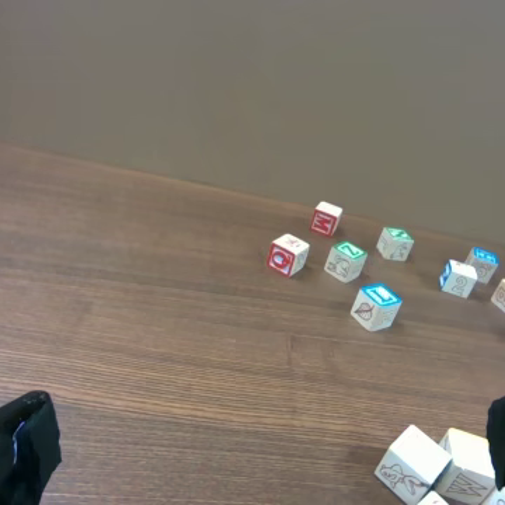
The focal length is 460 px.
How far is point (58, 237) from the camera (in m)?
0.429
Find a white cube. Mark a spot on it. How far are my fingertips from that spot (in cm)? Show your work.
Where the fingertips would meet: at (278, 415), depth ≈ 9.5 cm
White cube: at (288, 253), depth ≈ 45.7 cm
Forward = object depth - fingertip depth = 45.7 - 9.5 = 36.2 cm
Right of the fingertips ≈ 0.6 cm
Down from the fingertips ≈ -3.5 cm
Total distance = sqrt(forward^2 + right^2 + down^2) = sqrt(36.2^2 + 0.6^2 + (-3.5)^2) = 36.4 cm
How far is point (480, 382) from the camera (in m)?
0.397
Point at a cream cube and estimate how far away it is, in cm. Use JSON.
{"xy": [394, 243], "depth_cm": 54.9}
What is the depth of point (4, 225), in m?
0.425
